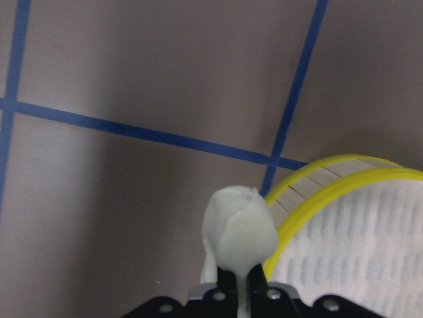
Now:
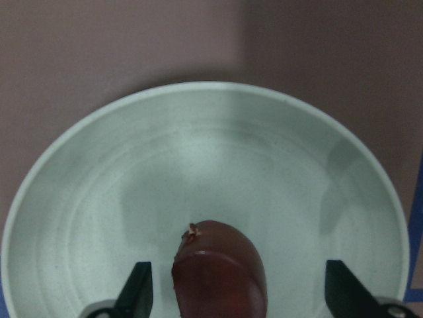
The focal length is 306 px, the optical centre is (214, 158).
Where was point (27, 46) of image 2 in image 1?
out of view
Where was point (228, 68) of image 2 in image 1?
out of view
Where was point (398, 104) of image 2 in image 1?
out of view
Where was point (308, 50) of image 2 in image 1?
out of view
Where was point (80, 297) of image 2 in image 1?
out of view
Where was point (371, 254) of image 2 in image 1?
out of view
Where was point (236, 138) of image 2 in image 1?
out of view
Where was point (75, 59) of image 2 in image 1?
out of view
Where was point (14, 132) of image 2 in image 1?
out of view
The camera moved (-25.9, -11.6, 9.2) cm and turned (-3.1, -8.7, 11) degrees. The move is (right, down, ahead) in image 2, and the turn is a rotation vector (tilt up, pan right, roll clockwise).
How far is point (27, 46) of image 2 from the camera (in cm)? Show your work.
In image 1: out of view, so can't triangulate
Depth ≈ 14.4 cm
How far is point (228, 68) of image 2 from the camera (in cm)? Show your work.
In image 1: out of view, so can't triangulate
Depth ≈ 15.0 cm
